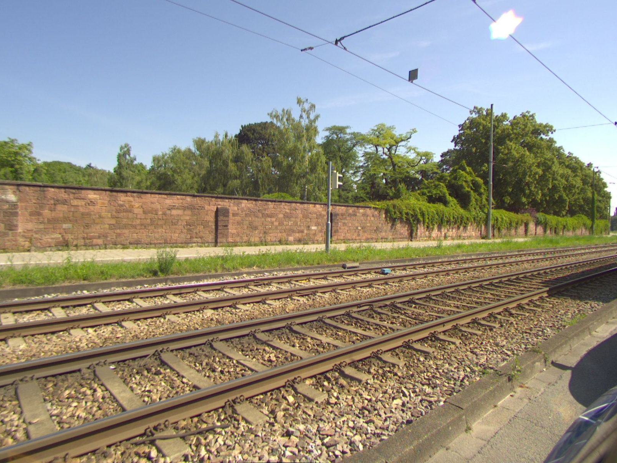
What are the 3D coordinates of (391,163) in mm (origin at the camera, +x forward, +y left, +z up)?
(50241, -10677, 8551)

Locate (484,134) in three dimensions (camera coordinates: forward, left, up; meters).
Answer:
(49.36, -22.00, 11.68)

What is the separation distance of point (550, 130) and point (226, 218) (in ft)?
193

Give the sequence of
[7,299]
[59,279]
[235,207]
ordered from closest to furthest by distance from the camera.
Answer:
[7,299] → [59,279] → [235,207]

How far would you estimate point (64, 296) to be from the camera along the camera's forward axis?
6129mm

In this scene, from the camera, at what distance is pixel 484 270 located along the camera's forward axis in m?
13.0

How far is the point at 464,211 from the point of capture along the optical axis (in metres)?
31.1

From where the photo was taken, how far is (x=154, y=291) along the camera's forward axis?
23.7 feet

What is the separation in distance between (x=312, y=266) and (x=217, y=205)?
6191 millimetres

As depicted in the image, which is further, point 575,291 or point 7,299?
point 575,291

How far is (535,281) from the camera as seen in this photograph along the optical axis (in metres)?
10.9

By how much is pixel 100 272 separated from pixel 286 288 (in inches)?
155

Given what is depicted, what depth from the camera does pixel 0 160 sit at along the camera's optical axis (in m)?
59.1

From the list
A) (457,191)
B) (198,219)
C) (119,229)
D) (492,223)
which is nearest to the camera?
(119,229)

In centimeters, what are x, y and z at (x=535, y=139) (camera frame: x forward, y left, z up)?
(5673, -3224, 1262)

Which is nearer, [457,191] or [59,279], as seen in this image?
[59,279]

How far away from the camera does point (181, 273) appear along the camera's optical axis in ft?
28.3

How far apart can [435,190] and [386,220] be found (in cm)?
842

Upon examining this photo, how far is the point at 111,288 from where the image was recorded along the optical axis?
7.36 meters

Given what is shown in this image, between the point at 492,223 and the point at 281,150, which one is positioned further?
the point at 281,150

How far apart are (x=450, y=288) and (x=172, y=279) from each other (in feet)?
20.5

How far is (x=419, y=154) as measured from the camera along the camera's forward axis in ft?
156

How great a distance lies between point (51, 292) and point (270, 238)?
37.4 feet
